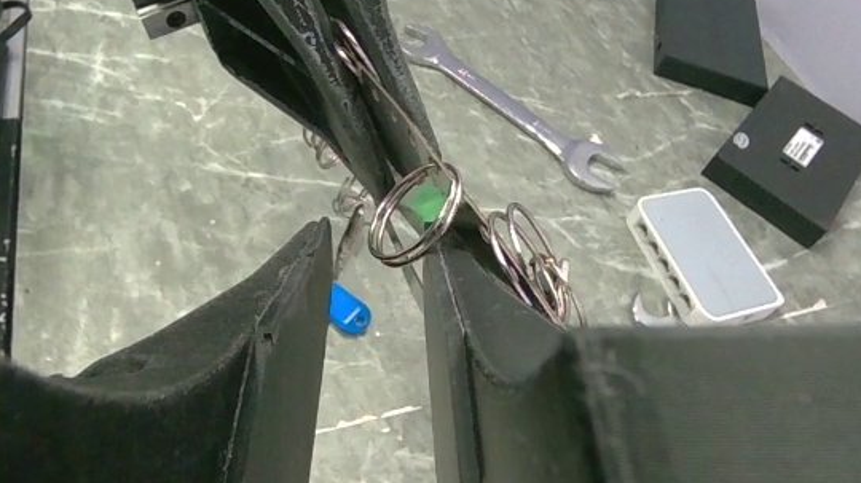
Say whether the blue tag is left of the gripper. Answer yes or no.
yes
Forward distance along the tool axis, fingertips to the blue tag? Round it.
12 cm
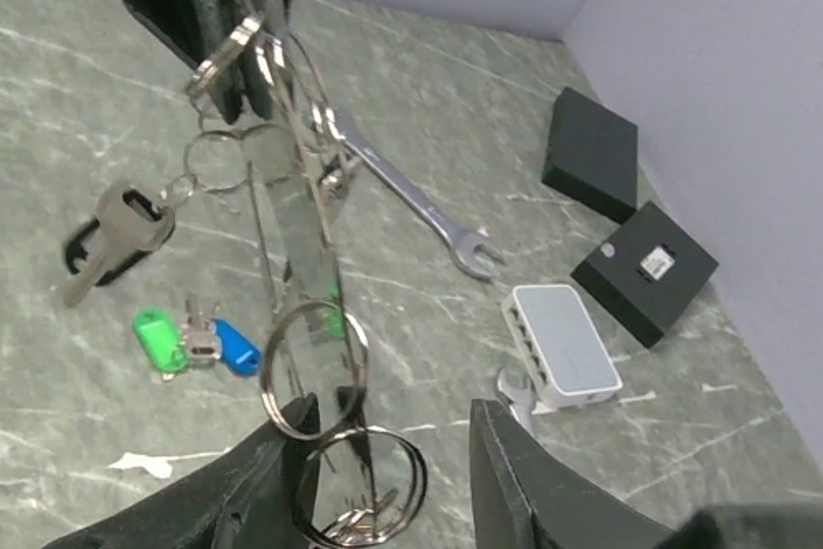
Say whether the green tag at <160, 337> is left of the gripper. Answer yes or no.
yes
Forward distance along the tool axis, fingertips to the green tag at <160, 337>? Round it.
20 cm
